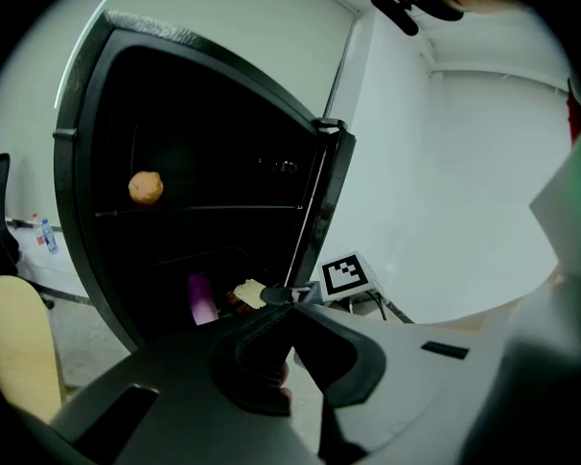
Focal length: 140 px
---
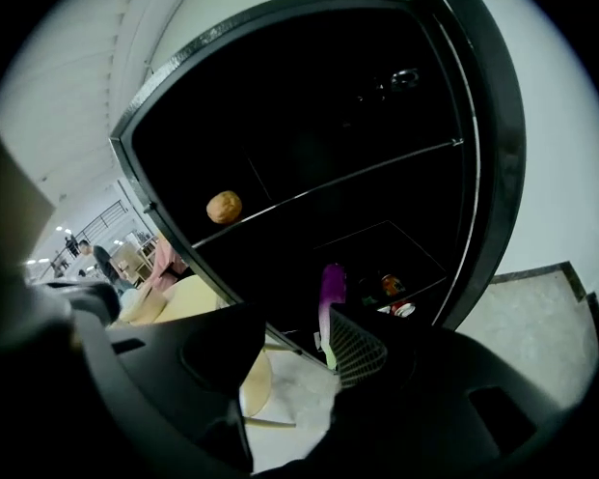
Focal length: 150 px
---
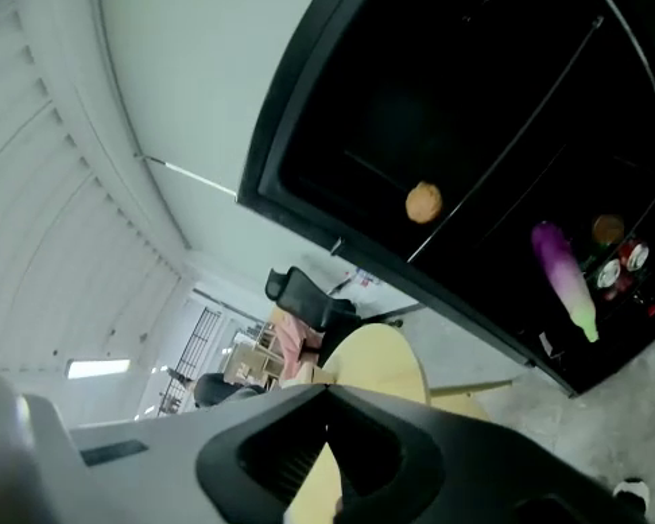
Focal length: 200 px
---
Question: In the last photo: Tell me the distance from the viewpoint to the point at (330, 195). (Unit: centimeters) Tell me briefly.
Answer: That's 19.7 centimeters.

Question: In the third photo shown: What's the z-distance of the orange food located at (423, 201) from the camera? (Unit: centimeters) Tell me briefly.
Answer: Maybe 16.7 centimeters.

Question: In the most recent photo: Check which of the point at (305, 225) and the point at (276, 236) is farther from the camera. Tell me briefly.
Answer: That's the point at (276, 236).

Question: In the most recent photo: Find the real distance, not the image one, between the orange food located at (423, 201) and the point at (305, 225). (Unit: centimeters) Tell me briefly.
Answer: Just about 11.0 centimeters.

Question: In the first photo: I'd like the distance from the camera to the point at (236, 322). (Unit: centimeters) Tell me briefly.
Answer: Its depth is about 7.6 centimeters.

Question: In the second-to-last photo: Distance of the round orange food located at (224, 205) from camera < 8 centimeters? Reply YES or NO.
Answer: NO

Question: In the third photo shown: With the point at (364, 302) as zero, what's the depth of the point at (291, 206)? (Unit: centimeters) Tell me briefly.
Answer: Approximately -137.3 centimeters.

